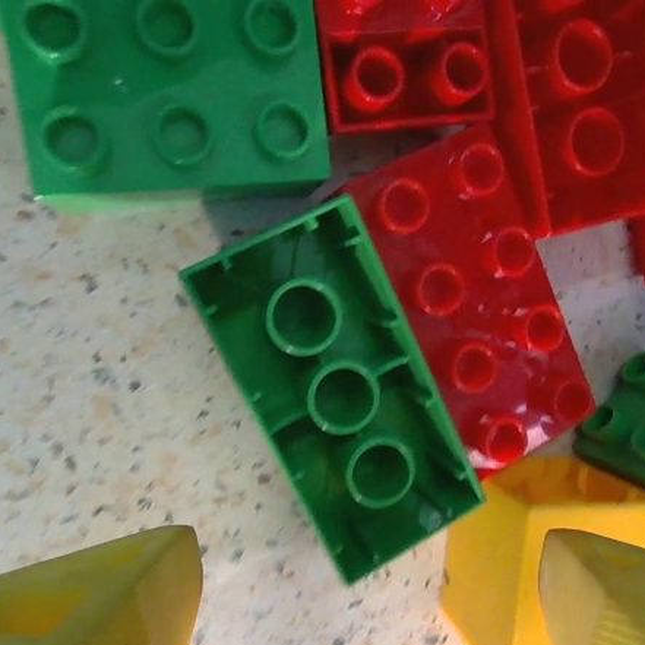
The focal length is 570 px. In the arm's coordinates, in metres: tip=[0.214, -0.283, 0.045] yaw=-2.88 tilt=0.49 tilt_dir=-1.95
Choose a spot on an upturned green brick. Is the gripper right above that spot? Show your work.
Upturned green brick: at (332, 402)
Spot straight below the gripper: (349, 531)
Offset right in the image ≈ -0.003 m
Offset up in the image ≈ 0.024 m
Image right, in the arm's axes = (cos(yaw), sin(yaw)) = (cos(-2.88), sin(-2.88)) = (-0.966, -0.259)
Image up, in the arm's axes = (-sin(yaw), cos(yaw)) = (0.259, -0.966)
Move = offset right · image right + offset up · image up = -0.003 · (-0.966, -0.259) + 0.024 · (0.259, -0.966) = (0.009, -0.022) m
Target = tip + move = (0.214, -0.283) + (0.009, -0.022) = (0.223, -0.305) m
Length of the move = √(0.009² + (-0.022)²) = 0.024 m
Lined up (within 0.02 m)? 0.024 ≥ 0.02, so no
